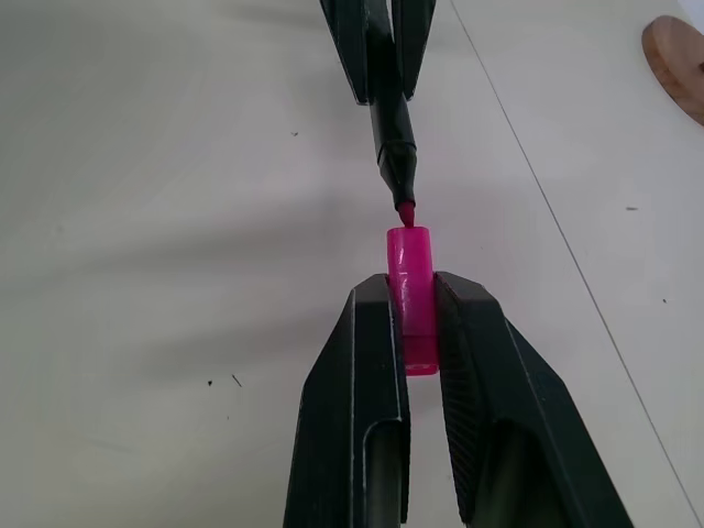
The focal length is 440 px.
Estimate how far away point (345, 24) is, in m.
0.126
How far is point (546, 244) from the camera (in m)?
0.242
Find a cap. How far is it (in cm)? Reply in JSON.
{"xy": [411, 296], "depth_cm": 9.5}
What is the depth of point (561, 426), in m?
0.060
